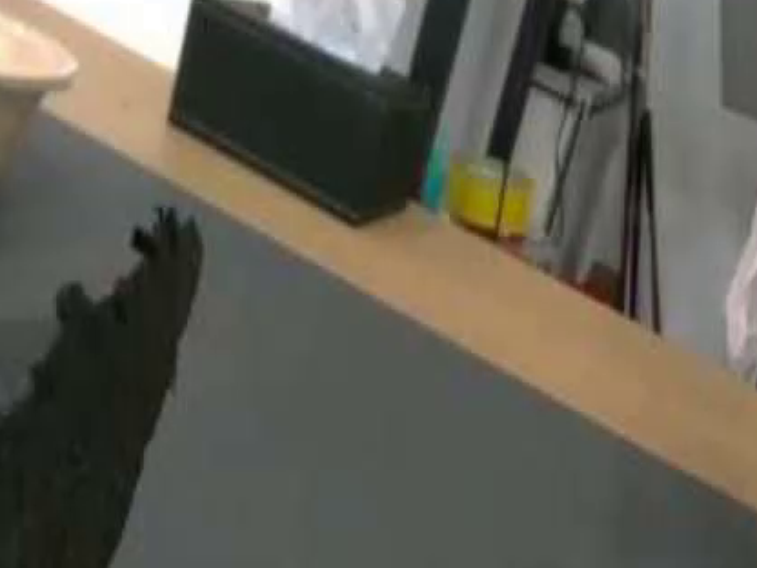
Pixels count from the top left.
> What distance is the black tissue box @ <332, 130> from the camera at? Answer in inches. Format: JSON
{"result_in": 29.8}
